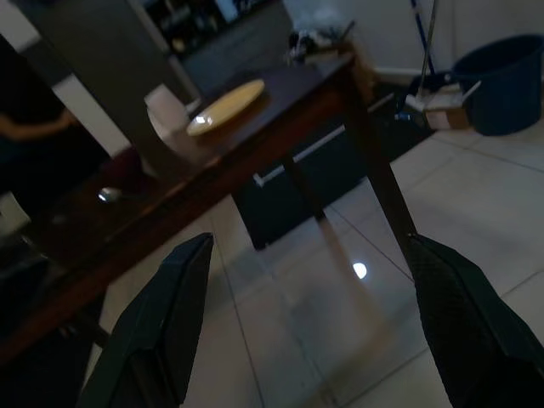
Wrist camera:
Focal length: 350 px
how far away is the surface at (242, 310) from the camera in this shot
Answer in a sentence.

I'd say 1.206 metres.

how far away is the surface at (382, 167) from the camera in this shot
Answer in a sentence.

I'd say 0.710 metres.

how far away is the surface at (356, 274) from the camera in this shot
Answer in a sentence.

I'd say 1.076 metres.

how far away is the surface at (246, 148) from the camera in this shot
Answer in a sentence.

I'd say 0.570 metres.

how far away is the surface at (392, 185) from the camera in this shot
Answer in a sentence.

I'd say 0.735 metres.

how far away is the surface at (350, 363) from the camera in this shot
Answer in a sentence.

I'd say 0.873 metres.

